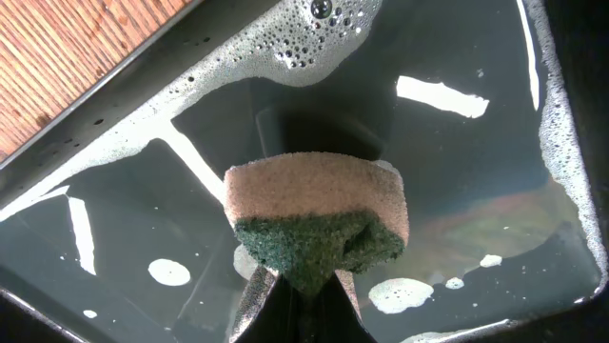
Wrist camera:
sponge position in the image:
(319, 221)
